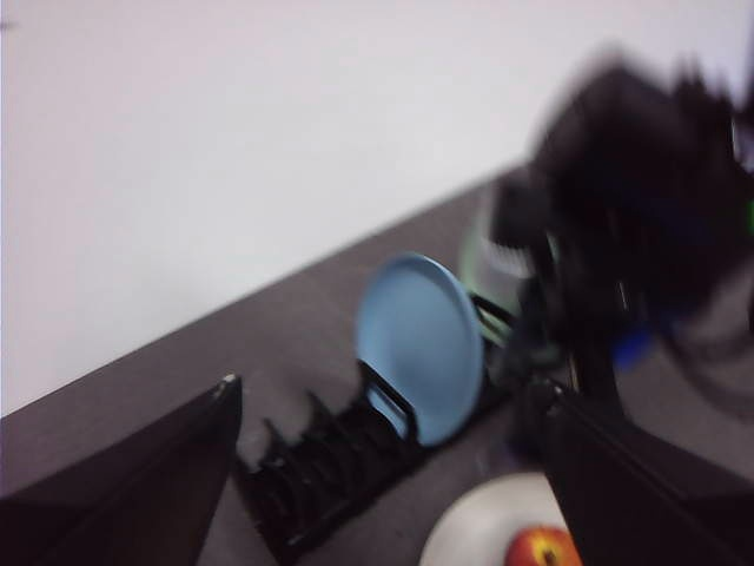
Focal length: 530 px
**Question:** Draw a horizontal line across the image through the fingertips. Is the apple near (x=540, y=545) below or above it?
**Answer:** below

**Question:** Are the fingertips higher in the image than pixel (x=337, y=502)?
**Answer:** yes

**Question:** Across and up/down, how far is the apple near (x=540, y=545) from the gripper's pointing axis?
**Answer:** 11.5cm right, 25.3cm down

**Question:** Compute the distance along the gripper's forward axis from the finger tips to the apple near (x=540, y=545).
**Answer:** 19.4cm

